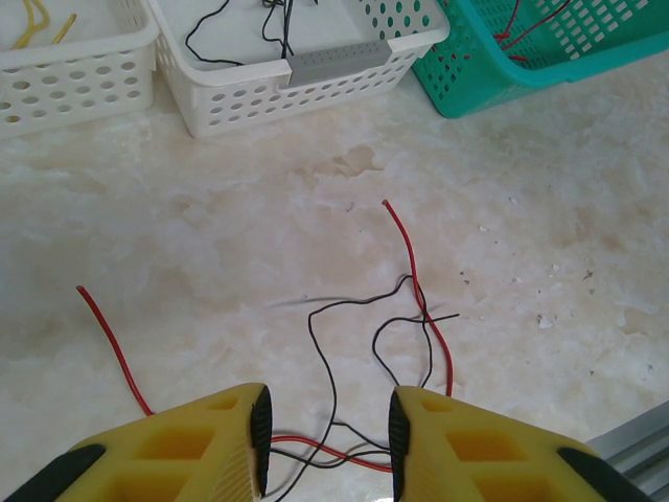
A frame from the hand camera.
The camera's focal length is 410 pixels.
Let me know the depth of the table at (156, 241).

28.2 centimeters, roughly.

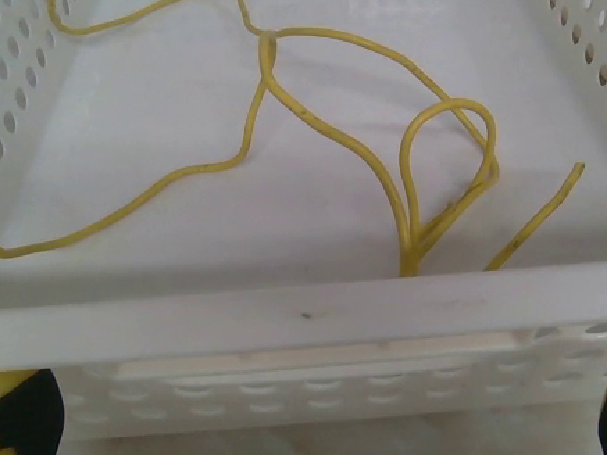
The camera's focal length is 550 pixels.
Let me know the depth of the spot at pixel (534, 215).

19.0 centimeters, roughly.

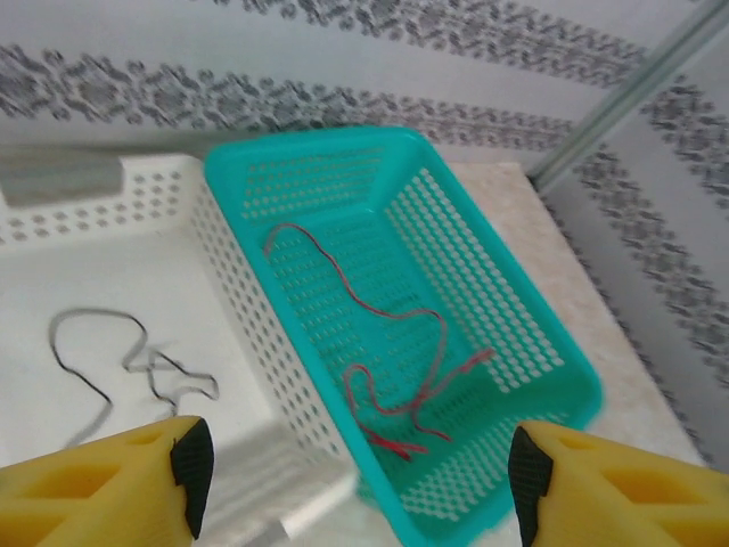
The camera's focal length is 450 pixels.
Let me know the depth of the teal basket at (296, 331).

31.3 centimeters, roughly.

